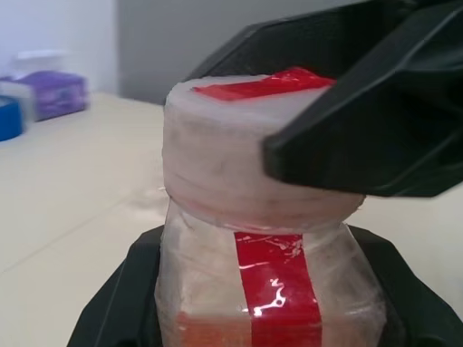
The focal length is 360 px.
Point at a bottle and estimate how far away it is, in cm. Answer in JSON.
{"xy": [272, 316], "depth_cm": 5.7}
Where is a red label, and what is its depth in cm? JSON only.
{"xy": [296, 79], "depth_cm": 6.7}
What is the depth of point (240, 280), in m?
0.060
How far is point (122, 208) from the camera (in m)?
0.360
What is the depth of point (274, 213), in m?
0.061
